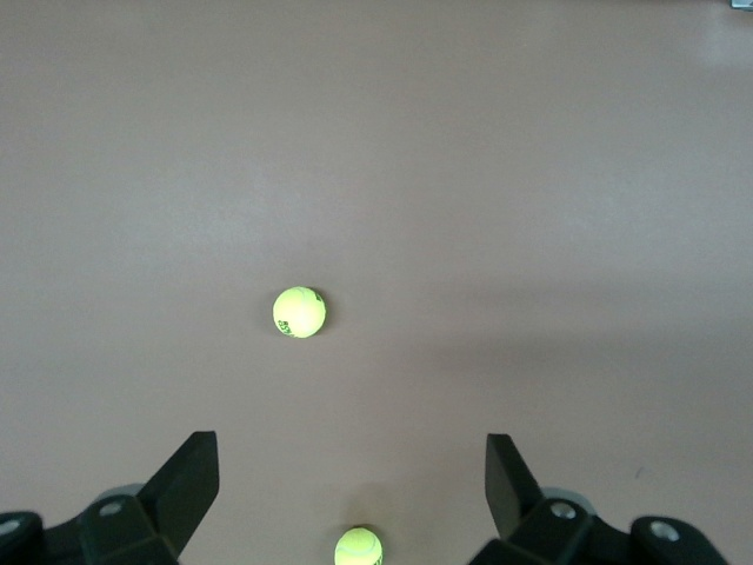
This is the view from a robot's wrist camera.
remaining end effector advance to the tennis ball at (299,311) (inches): 16.5
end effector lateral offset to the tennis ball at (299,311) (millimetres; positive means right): -93
